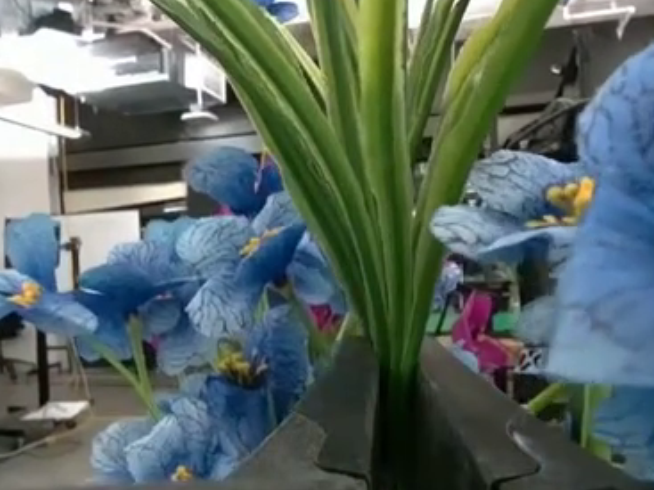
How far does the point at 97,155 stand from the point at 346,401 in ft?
17.193

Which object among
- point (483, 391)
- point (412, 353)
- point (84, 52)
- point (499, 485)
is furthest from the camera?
point (84, 52)

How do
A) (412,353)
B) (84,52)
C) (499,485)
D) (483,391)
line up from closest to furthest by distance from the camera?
1. (499,485)
2. (483,391)
3. (412,353)
4. (84,52)

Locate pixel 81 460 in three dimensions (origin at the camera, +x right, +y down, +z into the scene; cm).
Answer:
(-149.2, 131.0, 347.0)

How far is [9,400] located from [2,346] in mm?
431

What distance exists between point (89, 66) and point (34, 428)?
8.425ft

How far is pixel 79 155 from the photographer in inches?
192.79

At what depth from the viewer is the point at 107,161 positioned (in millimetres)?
4889

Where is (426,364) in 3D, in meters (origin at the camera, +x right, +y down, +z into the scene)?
(0.017, 0.020, 0.095)

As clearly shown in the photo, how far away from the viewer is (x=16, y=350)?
14.159 feet

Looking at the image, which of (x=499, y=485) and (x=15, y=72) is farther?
(x=15, y=72)

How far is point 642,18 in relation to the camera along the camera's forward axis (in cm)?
445.7

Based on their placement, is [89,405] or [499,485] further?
[89,405]

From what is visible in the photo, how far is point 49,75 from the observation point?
168.85 inches

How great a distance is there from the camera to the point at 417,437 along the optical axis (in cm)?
9.5

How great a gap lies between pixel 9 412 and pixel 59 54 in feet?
8.146

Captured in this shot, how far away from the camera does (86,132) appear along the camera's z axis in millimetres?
4901

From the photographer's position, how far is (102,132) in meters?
4.899

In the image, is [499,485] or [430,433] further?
[430,433]

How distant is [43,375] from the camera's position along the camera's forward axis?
4180mm

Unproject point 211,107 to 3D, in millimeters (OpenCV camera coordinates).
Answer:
(-964, -1140, 4880)

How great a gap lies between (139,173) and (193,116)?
653 millimetres

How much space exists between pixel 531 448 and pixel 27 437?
4269 mm
